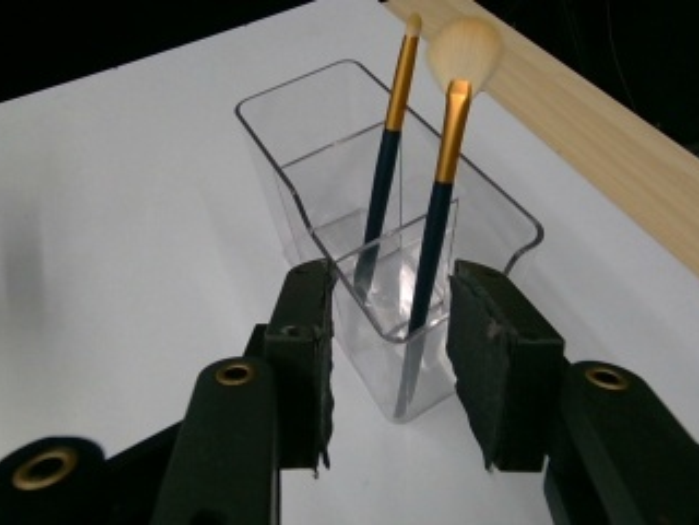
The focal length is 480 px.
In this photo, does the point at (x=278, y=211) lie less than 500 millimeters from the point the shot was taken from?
Yes
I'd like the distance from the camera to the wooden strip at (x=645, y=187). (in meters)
0.332 meters
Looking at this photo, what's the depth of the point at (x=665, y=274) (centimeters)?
26.0 centimeters
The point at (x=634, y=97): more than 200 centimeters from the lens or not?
No
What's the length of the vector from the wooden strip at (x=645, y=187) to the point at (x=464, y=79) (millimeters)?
239 millimeters
